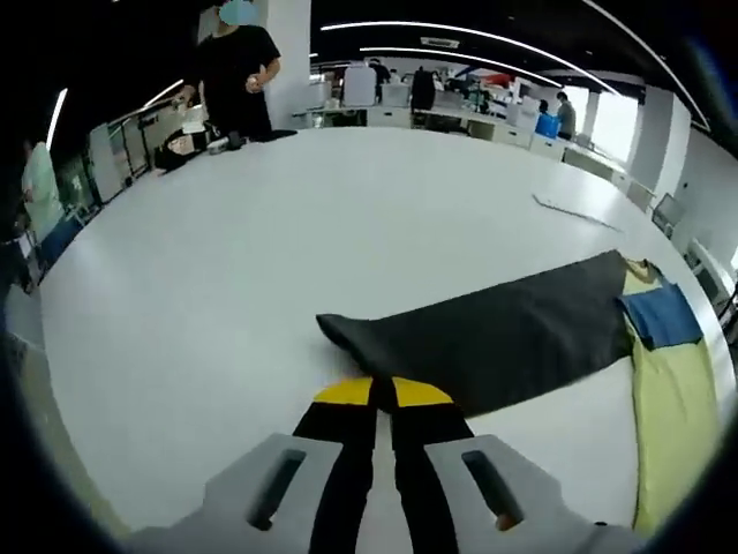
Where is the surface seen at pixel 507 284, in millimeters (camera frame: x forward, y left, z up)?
(223, -129, -10)

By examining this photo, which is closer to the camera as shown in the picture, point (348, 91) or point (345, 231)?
point (345, 231)

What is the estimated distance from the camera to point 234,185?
43.7cm

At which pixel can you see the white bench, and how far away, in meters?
(288, 231), 0.292 meters

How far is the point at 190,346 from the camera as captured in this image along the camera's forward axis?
16.4cm

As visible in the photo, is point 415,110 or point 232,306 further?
point 415,110

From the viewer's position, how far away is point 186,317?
0.613 ft

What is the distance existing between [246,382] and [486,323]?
19.7cm

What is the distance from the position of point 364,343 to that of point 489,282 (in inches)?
5.63

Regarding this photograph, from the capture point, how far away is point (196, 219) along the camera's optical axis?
33.2 centimetres

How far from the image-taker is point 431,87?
1.68 meters

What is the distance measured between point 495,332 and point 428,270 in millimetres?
91

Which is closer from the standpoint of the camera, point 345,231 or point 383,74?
point 345,231

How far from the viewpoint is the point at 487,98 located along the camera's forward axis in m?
4.17

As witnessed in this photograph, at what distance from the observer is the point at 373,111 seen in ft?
6.02

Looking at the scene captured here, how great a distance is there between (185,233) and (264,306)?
255 millimetres

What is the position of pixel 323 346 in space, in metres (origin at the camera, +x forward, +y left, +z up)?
(0.177, 0.043, -0.055)

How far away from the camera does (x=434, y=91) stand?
1711 millimetres
